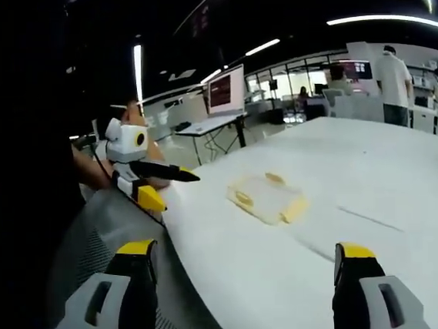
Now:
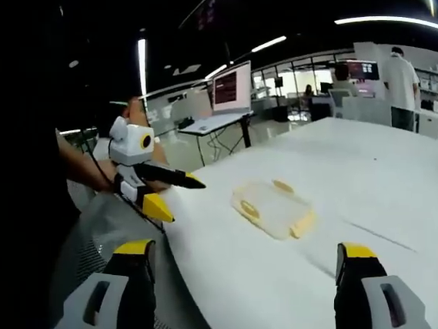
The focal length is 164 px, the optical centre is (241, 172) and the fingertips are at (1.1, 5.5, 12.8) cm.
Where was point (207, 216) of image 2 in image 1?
[204, 208]
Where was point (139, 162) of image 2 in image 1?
[135, 160]
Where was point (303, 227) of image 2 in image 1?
[294, 213]
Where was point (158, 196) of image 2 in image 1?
[153, 189]
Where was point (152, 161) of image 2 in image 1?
[147, 158]
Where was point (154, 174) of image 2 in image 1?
[150, 171]
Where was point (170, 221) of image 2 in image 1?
[163, 210]
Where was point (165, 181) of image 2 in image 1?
[161, 177]
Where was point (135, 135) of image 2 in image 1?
[129, 134]
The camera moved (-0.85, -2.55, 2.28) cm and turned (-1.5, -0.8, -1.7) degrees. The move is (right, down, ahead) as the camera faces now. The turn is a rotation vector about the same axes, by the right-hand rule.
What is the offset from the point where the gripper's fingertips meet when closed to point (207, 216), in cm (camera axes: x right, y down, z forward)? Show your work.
In image 1: (204, 208)
Lens distortion: small
With the camera's turn undone = (204, 208) rotated by (1.5, 0.8, 1.7) degrees = (206, 202)
Parallax in y = 202 − 216 = -14 px
Pixels from centre = 202 − 172 = 30 px
Depth = (focal length × move down − pixels from centre × move ahead) / parallax = (164 × (-2.55) − 30 × 2.28) / (-14) = (-418.2 − 68.4) / (-14) = -486.6 / (-14) = 34.8 cm
Right of the camera ≈ -7.6 cm
Down from the camera ≈ 9.5 cm
From the fingertips = (right, down, depth) − fingertips = (-7.6, 9.5, 34.8) − (1.1, 5.5, 12.8) = (-8.7, 4.0, 22.0) cm
Between the fingers? no
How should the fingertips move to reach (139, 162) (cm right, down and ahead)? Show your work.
In image 1: (135, 160)
Lens distortion: too large to triangulate
Estimated depth ≈ 24.6 cm
Right of the camera ≈ -17.9 cm
Down from the camera ≈ -1.7 cm
From the fingertips = (right, down, depth) − fingertips = (-17.9, -1.7, 24.6) − (1.1, 5.5, 12.8) = (-19.0, -7.2, 11.8) cm
Between the fingers? no
